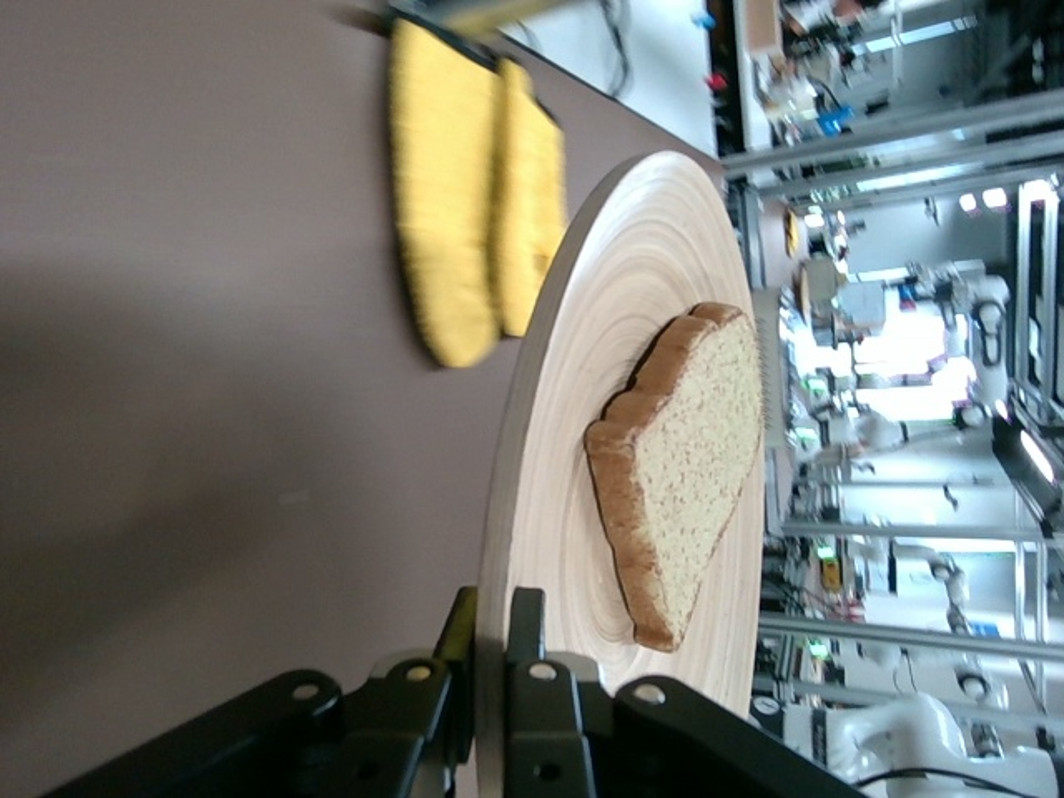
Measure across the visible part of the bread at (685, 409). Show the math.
Physical size ≈ 12.2 cm
Opposite edges: (618, 575), (727, 305)
Size in pixels = √((727 − 618)² + (575 − 305)²) = 291 px
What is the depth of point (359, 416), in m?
0.384
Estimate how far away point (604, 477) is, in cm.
22.4
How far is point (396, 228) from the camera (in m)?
0.425
